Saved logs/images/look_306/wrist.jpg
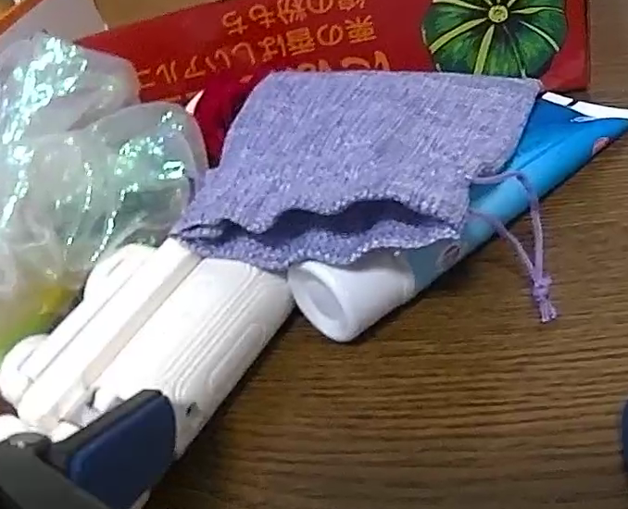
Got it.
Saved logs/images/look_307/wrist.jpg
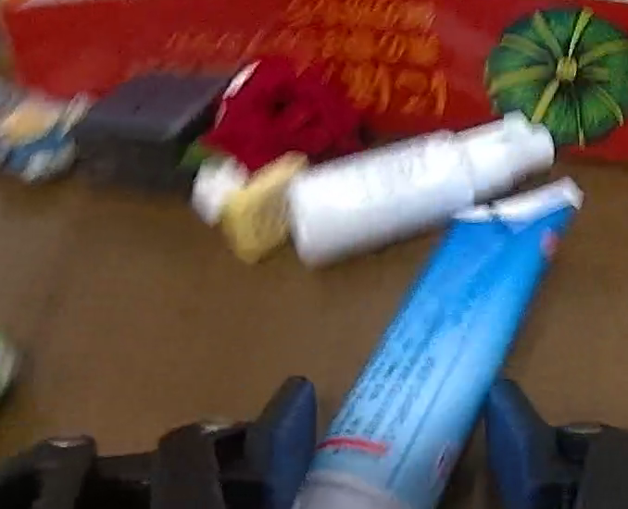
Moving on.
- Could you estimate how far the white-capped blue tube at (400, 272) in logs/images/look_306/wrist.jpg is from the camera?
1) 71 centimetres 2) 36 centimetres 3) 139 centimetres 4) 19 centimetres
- 4)
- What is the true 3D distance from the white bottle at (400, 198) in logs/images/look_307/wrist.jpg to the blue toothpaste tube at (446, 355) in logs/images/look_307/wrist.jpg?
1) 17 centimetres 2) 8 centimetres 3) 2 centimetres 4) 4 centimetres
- 2)
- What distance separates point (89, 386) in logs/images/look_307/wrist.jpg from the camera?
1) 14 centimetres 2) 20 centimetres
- 2)
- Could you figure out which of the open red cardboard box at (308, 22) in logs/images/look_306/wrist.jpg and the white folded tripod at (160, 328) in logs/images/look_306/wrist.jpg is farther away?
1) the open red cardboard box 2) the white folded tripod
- 1)
